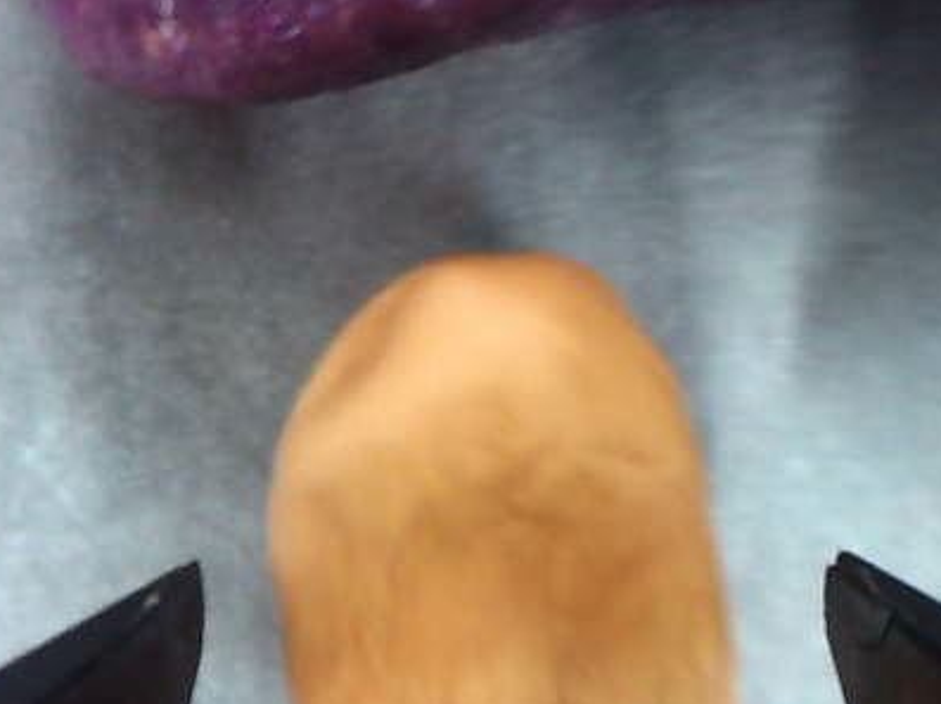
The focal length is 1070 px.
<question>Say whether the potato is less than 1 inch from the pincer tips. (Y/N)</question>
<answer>Y</answer>
